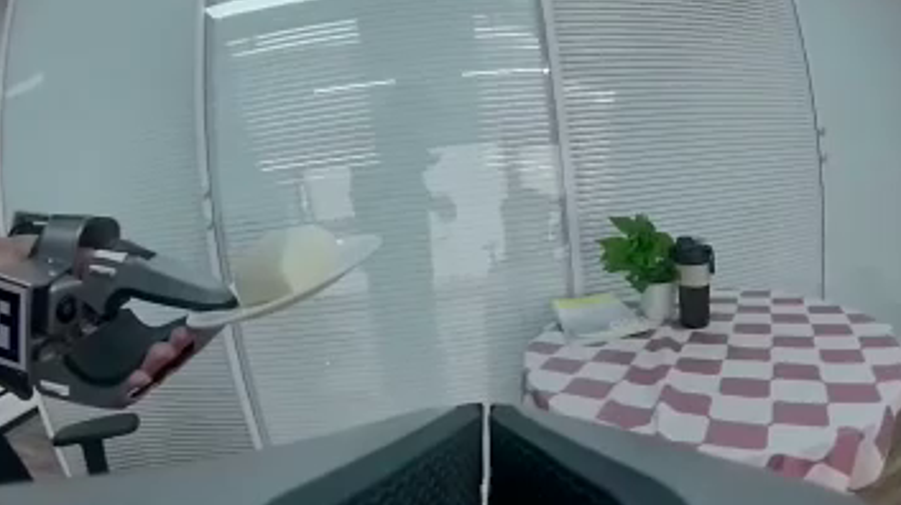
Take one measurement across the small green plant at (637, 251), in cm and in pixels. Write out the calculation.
True size ≈ 18.4 cm
Endpoints: (634, 218), (641, 291)
Size in pixels = sqrt((641 - 634)^2 + (291 - 218)^2) = 73 px
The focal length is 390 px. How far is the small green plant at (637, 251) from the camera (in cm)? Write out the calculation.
Distance from the camera = focal length * true size / size in pixels = 390 * 18.4 / 73 = 98.3 cm
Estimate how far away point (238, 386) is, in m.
1.077
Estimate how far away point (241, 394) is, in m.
1.079
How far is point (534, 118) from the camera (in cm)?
116.3
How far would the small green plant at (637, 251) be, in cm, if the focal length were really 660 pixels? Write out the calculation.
Distance from the camera = focal length * true size / size in pixels = 660 * 18.4 / 73 = 166.4 cm
